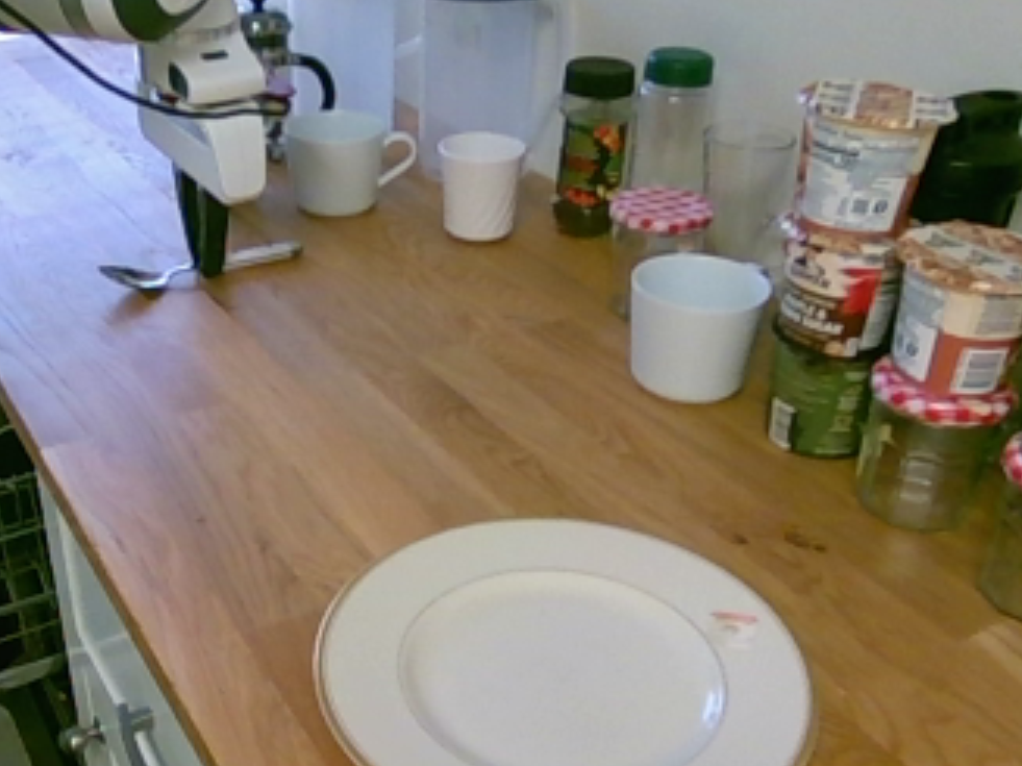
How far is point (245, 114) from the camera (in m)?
0.949
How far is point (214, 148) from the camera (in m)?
0.944
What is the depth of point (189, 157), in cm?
101.4
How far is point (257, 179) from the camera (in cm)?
97.0
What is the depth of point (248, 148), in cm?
95.5
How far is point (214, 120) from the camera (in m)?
0.940
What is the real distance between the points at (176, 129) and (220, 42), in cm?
9.4
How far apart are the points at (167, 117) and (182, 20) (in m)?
0.162
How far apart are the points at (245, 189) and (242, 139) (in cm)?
4.0
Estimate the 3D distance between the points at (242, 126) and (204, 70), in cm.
5.0
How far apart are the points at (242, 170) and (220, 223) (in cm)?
9.7
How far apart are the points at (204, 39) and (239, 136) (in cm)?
8.1
